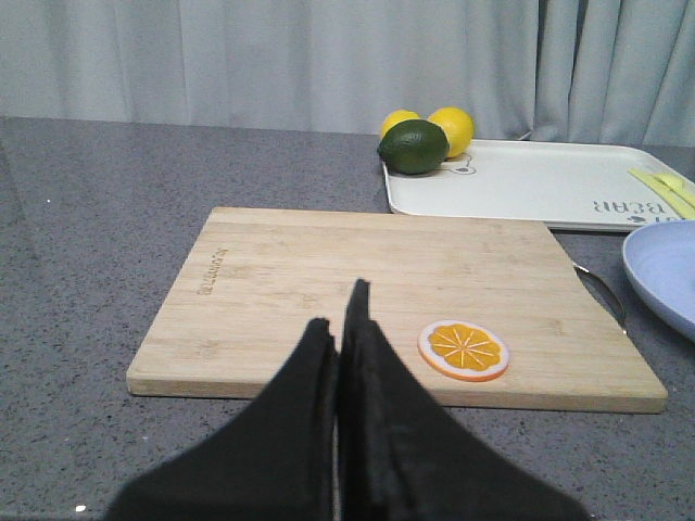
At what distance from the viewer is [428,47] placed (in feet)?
2.515

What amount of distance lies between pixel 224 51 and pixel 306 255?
0.446 m

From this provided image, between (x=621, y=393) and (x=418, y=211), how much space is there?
29.6 cm

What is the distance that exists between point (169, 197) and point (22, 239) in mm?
148

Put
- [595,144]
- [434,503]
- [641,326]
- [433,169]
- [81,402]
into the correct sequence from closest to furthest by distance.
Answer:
1. [434,503]
2. [81,402]
3. [641,326]
4. [433,169]
5. [595,144]

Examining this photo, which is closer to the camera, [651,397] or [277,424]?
[277,424]

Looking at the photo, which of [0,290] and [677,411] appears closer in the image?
[677,411]

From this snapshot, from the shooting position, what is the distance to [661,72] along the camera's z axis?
0.787 m

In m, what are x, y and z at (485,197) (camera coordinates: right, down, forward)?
(0.161, -0.046, 0.624)

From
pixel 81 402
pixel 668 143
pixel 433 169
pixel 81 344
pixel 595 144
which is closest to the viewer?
pixel 81 402

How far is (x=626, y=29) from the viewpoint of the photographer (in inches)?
30.06

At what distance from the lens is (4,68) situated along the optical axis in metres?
0.782

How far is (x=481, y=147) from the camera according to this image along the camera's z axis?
782 millimetres

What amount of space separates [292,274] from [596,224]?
325mm

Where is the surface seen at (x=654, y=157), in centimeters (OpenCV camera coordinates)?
(42.0, -10.8, 73.8)

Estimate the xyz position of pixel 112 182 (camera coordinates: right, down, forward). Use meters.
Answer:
(-0.272, -0.062, 0.617)

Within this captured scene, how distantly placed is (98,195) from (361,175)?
0.304 m

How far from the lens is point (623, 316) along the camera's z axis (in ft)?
1.374

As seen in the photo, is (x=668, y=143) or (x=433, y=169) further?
(x=668, y=143)

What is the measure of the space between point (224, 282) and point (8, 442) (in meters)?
0.168

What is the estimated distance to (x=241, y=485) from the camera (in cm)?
5.9

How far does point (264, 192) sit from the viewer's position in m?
0.612

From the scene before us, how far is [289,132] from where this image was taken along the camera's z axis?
824 millimetres
